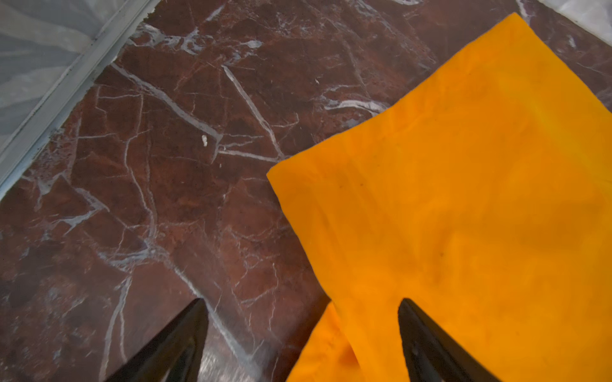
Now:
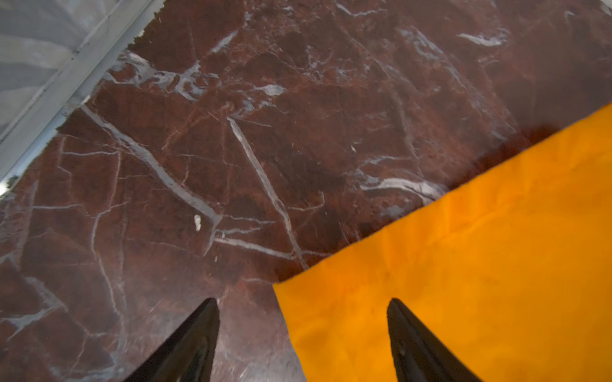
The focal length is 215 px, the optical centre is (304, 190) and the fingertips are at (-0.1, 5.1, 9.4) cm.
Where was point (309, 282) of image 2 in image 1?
[293, 167]
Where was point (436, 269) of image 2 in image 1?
[384, 157]
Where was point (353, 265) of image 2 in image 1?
[324, 156]
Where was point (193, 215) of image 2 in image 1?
[201, 135]
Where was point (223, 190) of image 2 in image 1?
[222, 116]
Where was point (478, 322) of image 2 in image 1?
[418, 188]
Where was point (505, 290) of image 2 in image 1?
[435, 166]
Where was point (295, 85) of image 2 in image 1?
[270, 40]
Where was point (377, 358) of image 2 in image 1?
[346, 218]
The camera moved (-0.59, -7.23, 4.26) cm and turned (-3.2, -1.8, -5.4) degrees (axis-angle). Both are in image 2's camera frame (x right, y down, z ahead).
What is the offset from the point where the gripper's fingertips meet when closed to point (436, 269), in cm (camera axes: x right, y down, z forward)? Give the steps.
In image 1: (384, 157)
Lens distortion: small
Corrected for the turn = (384, 157) rotated by (3.2, 1.8, 5.4) degrees = (396, 152)
Shift in y = 152 - 269 = -117 px
Pixels from centre = 152 - 190 = -38 px
Depth = (focal length · move down - pixels from centre · move ahead) / shift = (215 · (-7.23) - (-38) · 4.26) / (-117) = (-1554.45 - (-161.88)) / (-117) = -1392.57 / (-117) = 11.9 cm
Right of the camera ≈ 7.3 cm
Down from the camera ≈ 4.1 cm
Offset = (right, down, depth) - fingertips = (7.3, 4.1, 11.9) - (-0.1, 5.1, 9.4) = (7.4, -1.0, 2.5) cm
Would closing now pinch that exact spot? no
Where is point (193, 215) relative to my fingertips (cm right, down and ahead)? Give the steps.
In image 1: (201, 135)
Lens distortion: small
Corrected for the turn = (201, 135) rotated by (3.2, 1.8, 5.4) degrees = (214, 114)
Shift in y = 114 - 215 = -101 px
Pixels from centre = 114 - 190 = -76 px
Depth = (focal length · move down - pixels from centre · move ahead) / shift = (215 · (-7.23) - (-76) · 4.26) / (-101) = (-1554.45 - (-323.76)) / (-101) = -1230.69 / (-101) = 12.2 cm
Right of the camera = (x - centre x) · depth / focal length = (193 - 304) · 12.2 / 215 = -6.3 cm
Down from the camera = (y - centre y) · depth / focal length = (215 - 190) · 12.2 / 215 = 1.4 cm
Offset = (right, down, depth) - fingertips = (-6.3, 1.4, 12.2) - (-0.1, 5.1, 9.4) = (-6.2, -3.7, 2.8) cm
Would closing now pinch that exact spot? no
